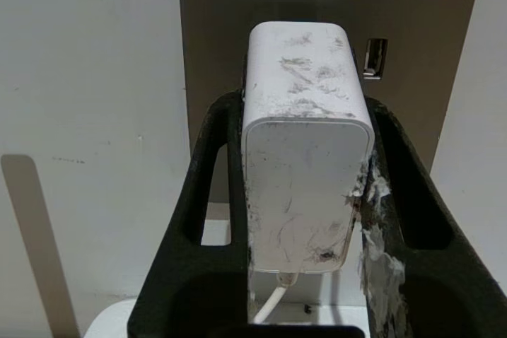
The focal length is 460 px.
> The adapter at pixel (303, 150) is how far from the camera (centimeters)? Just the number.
10
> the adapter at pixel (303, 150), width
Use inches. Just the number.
1
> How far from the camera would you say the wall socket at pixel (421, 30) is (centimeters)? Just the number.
15
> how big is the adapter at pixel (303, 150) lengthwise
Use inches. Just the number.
3
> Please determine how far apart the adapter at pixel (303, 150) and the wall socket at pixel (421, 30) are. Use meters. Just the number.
0.07
